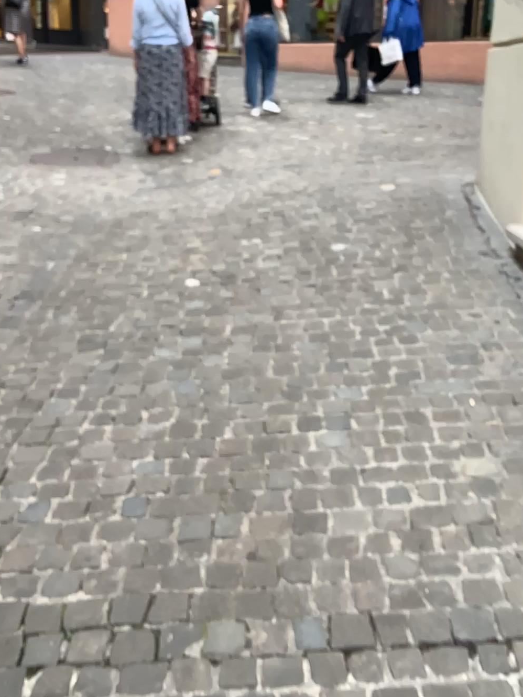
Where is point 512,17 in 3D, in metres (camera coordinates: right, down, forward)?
(1.30, -1.72, 4.23)

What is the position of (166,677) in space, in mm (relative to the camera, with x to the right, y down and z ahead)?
(-197, 685, 1818)

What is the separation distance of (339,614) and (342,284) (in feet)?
7.05

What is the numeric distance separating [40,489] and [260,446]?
0.66 meters

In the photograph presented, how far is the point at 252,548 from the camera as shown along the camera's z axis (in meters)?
2.20

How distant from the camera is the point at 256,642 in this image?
190cm

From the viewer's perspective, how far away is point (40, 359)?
132 inches

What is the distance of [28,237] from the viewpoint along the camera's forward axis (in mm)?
4902

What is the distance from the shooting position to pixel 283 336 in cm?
342

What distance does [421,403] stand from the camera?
112 inches

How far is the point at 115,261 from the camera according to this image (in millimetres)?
4460

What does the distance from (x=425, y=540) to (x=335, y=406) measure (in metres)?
0.75

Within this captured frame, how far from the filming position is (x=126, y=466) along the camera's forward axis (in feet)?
8.51

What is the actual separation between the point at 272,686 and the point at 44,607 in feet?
1.94

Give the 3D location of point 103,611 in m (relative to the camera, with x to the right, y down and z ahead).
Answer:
(-0.36, 0.61, 2.01)

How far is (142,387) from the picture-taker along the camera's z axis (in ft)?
10.1

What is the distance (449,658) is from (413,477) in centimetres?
69

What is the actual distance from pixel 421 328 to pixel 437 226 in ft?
4.71
